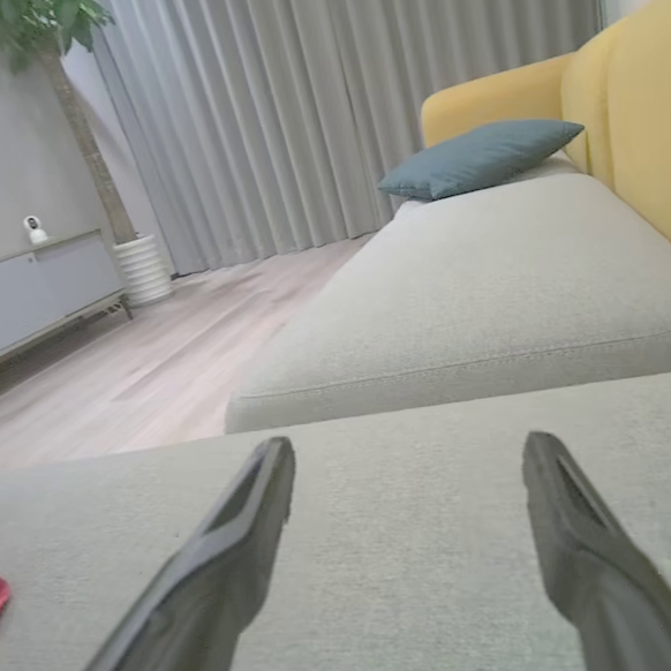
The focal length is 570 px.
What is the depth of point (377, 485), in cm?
29.9
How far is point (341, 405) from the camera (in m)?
0.58
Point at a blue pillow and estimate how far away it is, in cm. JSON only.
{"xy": [499, 150], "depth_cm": 154.1}
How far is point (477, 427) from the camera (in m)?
0.34
